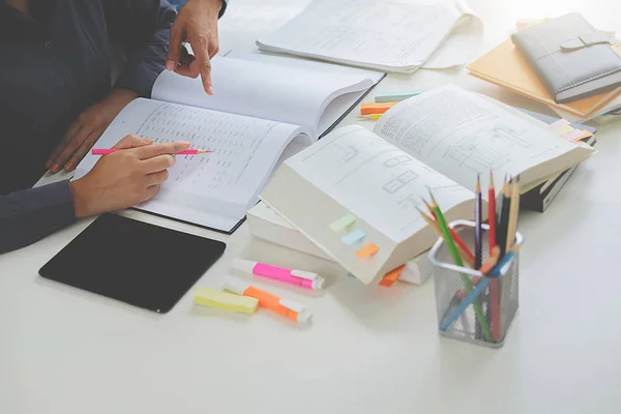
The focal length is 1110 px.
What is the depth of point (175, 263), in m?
1.350
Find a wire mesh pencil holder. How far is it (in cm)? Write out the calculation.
Position in the image: (475, 291)
Endpoints: (465, 220), (483, 345)
Apparent span = √((483 - 465)² + (345 - 220)²) = 126 px
True span ≈ 13.2 cm
Depth = focal length × true span / apparent span = 1110 × 13.2 / 126 = 116.3 cm
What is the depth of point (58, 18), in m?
1.712
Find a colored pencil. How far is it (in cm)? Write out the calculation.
Position in the image: (492, 247)
Endpoints: (490, 171), (496, 338)
Apparent span = √((496 - 490)² + (338 - 171)²) = 167 px
True span ≈ 17.3 cm
Depth = focal length × true span / apparent span = 1110 × 17.3 / 167 = 115.0 cm
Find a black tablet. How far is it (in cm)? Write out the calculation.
Position in the image: (135, 261)
Endpoints: (41, 267), (213, 263)
Apparent span = √((213 - 41)² + (267 - 263)²) = 172 px
True span ≈ 21.1 cm
Depth = focal length × true span / apparent span = 1110 × 21.1 / 172 = 136.2 cm
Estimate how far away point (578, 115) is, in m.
1.471
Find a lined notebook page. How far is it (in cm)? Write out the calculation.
Position in the image: (210, 170)
Endpoints: (98, 141), (307, 143)
Apparent span = √((307 - 98)² + (143 - 141)²) = 209 px
True span ≈ 28.0 cm
Depth = focal length × true span / apparent span = 1110 × 28.0 / 209 = 148.7 cm
